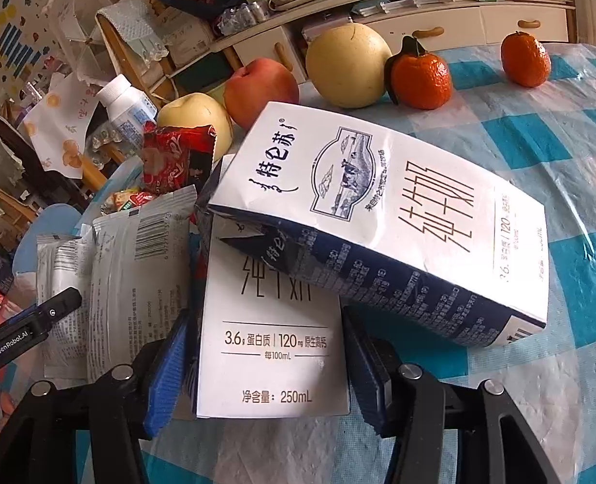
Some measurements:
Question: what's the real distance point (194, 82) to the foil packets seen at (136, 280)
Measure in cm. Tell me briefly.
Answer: 148.0cm or so.

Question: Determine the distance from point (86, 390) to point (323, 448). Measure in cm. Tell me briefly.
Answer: Approximately 9.4cm.

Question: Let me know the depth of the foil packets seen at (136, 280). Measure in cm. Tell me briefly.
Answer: That's 15.7cm.

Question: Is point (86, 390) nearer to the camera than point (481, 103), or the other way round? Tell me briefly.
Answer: Point (86, 390) sits closer.

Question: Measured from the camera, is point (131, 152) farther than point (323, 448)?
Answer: Yep.

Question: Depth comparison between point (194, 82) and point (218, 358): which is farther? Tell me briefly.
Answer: Point (194, 82) is further.

